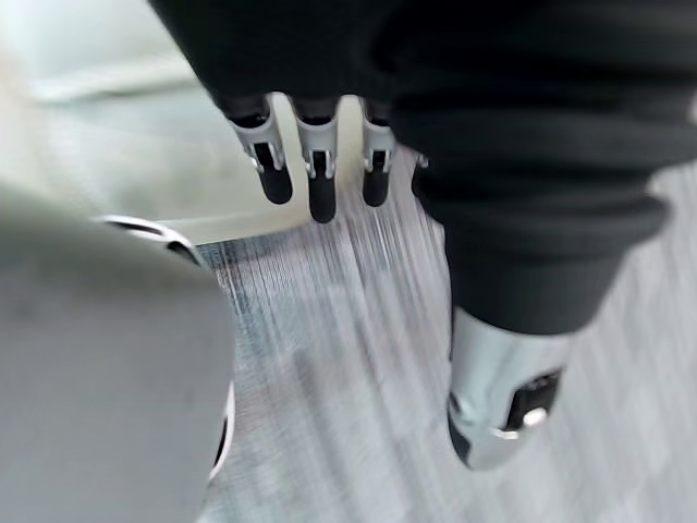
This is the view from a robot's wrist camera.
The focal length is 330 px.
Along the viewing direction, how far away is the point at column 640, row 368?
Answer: 83.7 cm
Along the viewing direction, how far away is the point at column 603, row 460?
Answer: 75.9 cm
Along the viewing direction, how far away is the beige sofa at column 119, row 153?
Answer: 24.0 cm
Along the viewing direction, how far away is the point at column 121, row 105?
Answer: 22.2 cm
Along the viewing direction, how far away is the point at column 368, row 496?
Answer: 56.7 cm
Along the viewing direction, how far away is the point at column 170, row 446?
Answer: 14.1 cm
